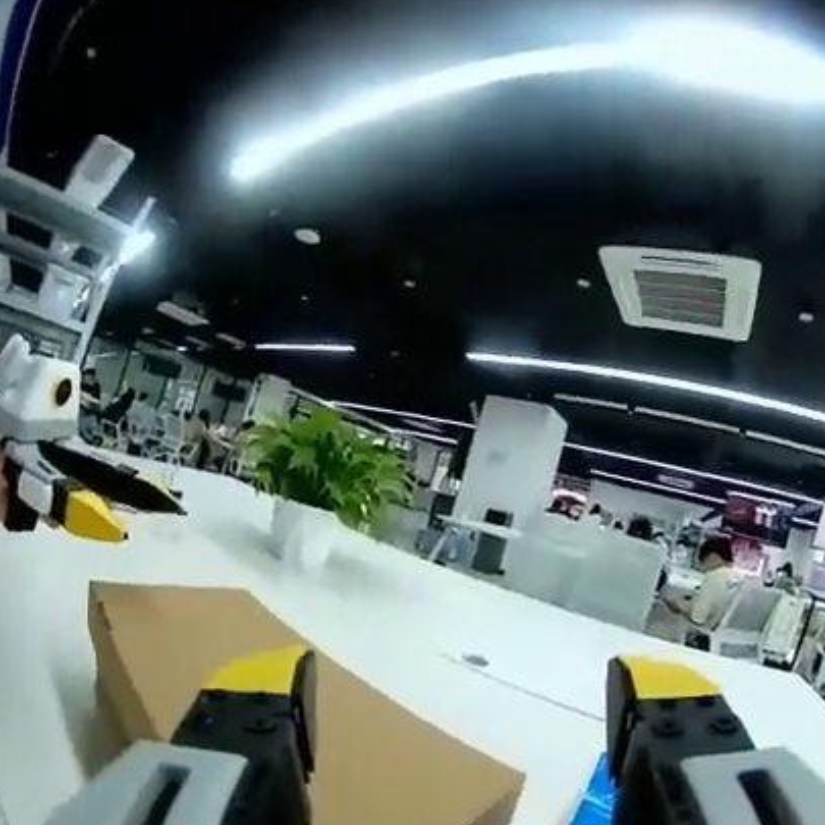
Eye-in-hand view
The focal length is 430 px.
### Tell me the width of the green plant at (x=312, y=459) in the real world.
Roughly 0.179 metres

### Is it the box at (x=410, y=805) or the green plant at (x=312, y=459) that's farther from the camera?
The green plant

